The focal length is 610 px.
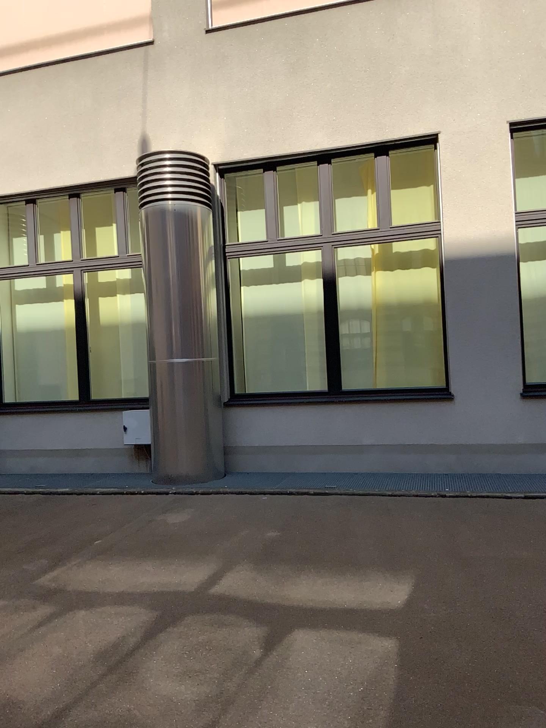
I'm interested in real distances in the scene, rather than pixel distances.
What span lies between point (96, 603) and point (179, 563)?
0.69m

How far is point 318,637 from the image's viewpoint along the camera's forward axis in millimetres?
2969

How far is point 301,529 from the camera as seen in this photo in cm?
473

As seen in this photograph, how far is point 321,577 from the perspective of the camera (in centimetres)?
373

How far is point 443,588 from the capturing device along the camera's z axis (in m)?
3.47

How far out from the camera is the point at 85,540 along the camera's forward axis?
471cm

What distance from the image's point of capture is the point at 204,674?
2676 millimetres

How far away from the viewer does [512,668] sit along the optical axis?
262 cm

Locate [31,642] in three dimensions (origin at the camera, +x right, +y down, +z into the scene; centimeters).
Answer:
(-123, 142, 307)

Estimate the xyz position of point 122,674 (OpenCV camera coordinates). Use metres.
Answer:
(-0.68, 1.40, 2.71)

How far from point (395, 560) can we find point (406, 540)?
1.35 feet

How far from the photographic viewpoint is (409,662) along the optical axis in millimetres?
2699

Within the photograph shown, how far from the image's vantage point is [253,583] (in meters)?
3.68

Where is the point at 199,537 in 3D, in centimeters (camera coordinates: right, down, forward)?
(-57, 134, 462)
